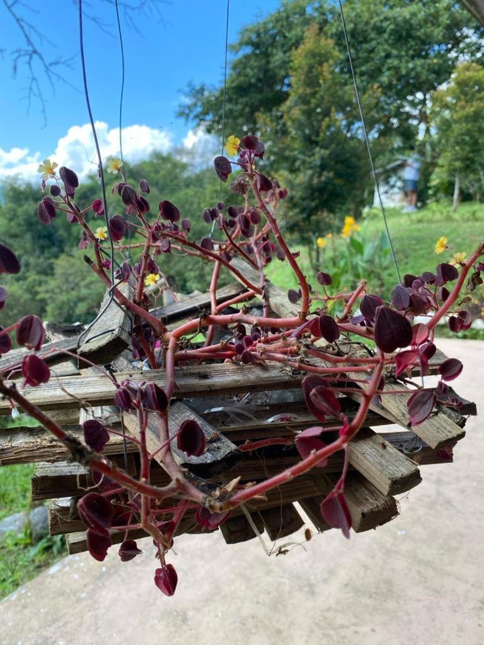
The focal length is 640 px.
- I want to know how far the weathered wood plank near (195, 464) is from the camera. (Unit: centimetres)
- Roughly 46.5 cm
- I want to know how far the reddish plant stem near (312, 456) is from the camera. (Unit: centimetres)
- Roughly 36.2 cm
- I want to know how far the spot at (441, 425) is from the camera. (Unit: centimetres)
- Roughly 56.1 cm
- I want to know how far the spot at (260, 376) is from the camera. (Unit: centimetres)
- Roughly 59.7 cm
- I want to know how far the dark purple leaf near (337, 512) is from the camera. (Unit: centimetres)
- Roughly 35.9 cm
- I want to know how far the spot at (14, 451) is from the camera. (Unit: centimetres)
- Roughly 53.7 cm
